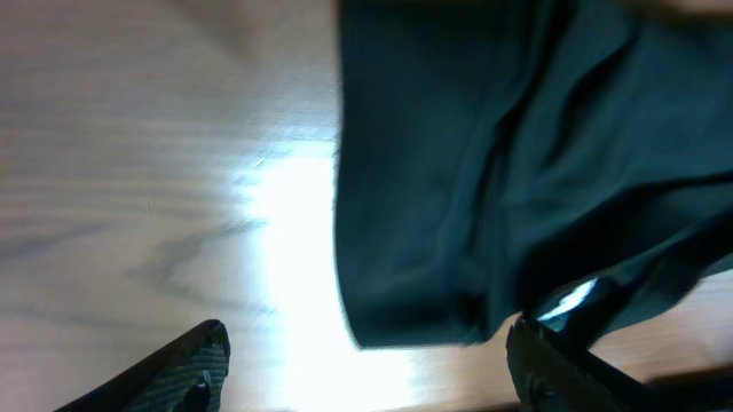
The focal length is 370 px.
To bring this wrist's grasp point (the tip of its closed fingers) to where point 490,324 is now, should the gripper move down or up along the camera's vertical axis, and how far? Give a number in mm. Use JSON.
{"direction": "down", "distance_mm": 43}

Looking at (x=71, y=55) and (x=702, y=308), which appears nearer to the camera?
(x=71, y=55)

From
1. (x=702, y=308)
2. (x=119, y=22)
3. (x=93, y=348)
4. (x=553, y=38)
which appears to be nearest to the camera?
(x=119, y=22)

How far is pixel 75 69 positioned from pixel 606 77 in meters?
0.226

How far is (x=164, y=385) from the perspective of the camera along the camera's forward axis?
66 mm

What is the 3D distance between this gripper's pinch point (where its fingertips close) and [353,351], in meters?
0.165

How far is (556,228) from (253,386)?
217 millimetres

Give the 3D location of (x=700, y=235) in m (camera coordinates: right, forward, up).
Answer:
(0.199, 0.221, -0.017)

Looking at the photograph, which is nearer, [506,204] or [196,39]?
[196,39]

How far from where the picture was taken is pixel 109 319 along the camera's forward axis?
202 mm

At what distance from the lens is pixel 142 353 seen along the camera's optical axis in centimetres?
21.8

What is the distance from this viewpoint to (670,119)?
186 millimetres

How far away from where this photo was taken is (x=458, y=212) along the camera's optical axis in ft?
0.657

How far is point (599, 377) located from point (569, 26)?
153mm

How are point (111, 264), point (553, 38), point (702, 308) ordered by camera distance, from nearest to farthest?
point (553, 38) < point (111, 264) < point (702, 308)

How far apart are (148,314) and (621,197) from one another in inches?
10.72

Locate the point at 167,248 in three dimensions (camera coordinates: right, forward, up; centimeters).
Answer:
(-10.2, 18.7, -2.1)

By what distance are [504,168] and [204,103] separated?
5.67 inches

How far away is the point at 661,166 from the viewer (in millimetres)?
200

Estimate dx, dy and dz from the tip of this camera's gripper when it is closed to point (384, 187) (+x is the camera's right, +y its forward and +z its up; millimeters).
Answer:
(8, 94, 44)

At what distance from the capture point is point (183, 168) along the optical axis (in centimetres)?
16.8

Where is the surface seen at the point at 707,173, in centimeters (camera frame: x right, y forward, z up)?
(19.1, 20.8, 1.9)

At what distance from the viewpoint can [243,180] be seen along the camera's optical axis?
0.576 feet

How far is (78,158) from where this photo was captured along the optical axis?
15.8cm

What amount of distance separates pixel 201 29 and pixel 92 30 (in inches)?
1.52

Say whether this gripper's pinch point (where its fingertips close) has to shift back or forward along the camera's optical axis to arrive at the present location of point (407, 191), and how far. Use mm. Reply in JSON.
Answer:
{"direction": "forward", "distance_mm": 97}

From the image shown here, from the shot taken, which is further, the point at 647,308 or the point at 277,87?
the point at 647,308
